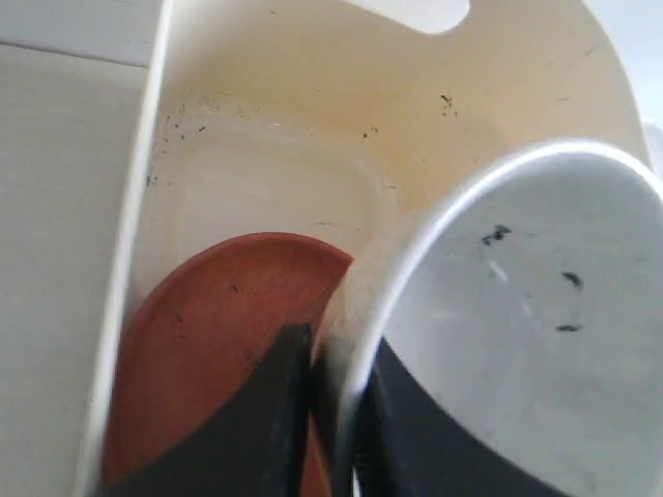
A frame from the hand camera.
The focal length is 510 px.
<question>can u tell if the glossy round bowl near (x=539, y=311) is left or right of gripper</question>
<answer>right</answer>
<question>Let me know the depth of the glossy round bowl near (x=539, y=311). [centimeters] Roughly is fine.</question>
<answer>16</answer>
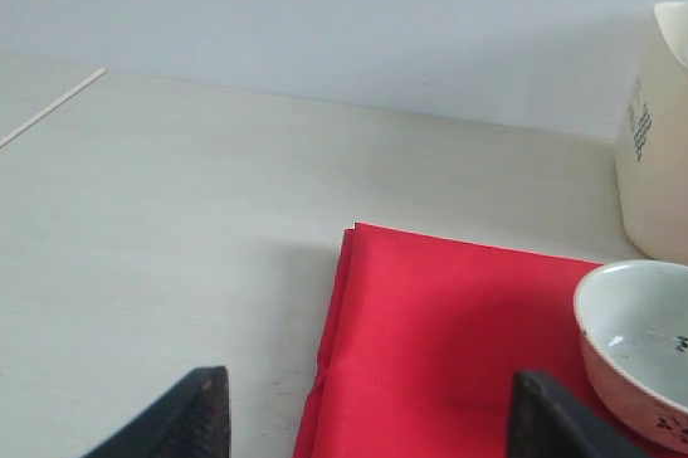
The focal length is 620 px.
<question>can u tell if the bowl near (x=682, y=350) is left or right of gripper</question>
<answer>right</answer>
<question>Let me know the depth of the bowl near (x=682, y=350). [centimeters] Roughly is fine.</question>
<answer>38</answer>
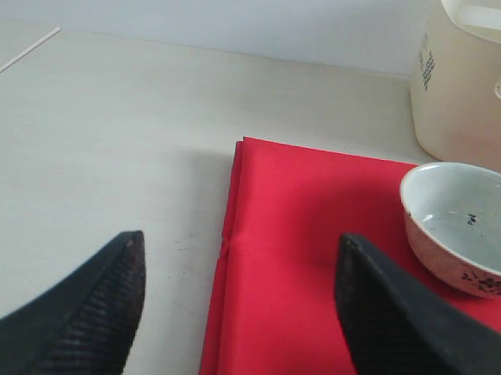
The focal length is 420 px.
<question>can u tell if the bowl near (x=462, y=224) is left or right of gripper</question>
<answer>right</answer>
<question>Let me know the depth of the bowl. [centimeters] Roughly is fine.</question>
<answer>36</answer>
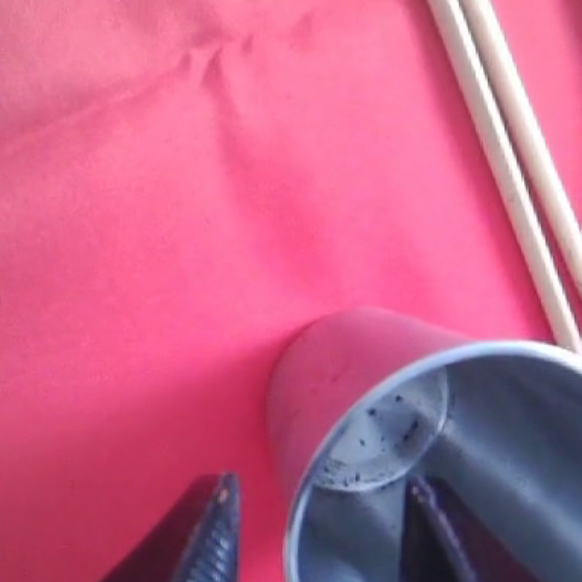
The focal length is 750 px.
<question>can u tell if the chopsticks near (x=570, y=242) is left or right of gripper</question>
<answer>right</answer>
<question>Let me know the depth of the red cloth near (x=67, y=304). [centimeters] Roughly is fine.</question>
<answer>19</answer>
